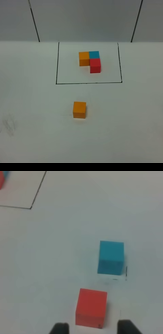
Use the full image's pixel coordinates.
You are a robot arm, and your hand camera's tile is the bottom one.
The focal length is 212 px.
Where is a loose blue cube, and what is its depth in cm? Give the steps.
Location: (111, 257)
Edges: (110, 274), (113, 241)
Apparent span = √((113 - 110)² + (274 - 241)²) = 33 px
Physical span ≈ 6.6 cm
Distance from the camera = focal length · physical span / apparent span = 212 · 6.6 / 33 = 42.4 cm
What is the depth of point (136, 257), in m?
0.46
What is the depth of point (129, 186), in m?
0.61
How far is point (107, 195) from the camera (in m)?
0.58
